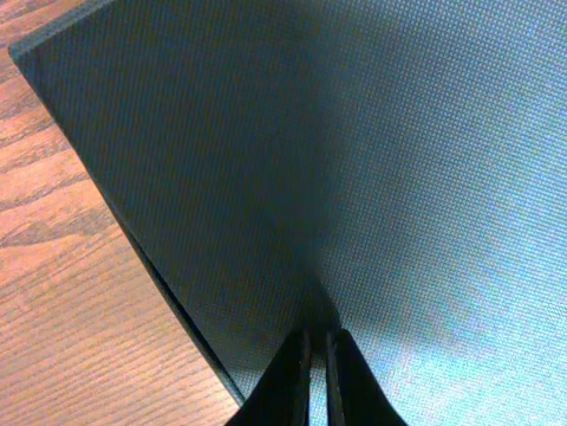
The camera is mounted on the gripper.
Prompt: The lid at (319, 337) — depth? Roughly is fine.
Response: 4 in.

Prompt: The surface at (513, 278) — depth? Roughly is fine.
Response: 4 in.

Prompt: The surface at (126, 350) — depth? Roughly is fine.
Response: 8 in.

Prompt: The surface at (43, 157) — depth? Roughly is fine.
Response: 7 in.

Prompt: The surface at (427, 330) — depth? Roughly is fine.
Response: 4 in.

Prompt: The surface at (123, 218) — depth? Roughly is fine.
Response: 4 in.

